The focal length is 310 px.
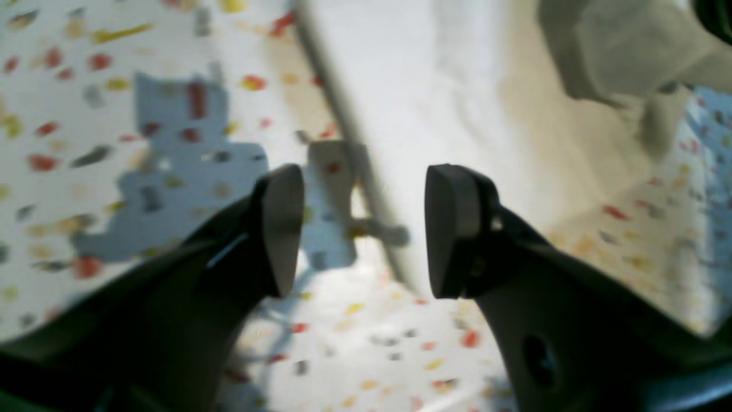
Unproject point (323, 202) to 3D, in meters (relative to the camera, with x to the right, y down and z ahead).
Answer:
(-0.029, -0.004, 0.188)

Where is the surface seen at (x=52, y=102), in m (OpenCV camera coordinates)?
(-0.163, -0.055, 0.156)

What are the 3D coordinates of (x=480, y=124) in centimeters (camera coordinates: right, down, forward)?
(7.2, -5.6, 20.7)

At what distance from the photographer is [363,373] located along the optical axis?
0.651ft

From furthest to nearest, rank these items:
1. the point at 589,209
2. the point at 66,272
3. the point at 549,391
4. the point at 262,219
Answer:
the point at 589,209 → the point at 66,272 → the point at 262,219 → the point at 549,391

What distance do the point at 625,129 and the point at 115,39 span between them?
0.33 meters

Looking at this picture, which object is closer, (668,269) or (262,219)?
(262,219)

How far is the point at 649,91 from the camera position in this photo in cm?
22.8

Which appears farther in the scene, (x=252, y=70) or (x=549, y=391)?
(x=252, y=70)

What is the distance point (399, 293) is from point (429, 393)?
74 millimetres

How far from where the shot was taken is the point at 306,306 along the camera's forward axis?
18.9 cm

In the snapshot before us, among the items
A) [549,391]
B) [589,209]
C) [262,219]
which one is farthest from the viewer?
[589,209]

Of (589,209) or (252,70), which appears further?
(589,209)

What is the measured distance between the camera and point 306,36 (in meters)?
0.18

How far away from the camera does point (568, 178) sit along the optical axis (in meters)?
0.22

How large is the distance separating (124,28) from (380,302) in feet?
0.69

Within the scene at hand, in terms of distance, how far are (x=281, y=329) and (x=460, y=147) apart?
0.527ft

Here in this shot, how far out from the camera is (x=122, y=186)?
0.540ft

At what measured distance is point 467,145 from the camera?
0.676ft

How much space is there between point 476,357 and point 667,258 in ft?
0.60

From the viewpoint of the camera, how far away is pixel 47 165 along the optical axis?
157 mm

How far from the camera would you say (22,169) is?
15.5 cm

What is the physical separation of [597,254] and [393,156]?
17.3 centimetres
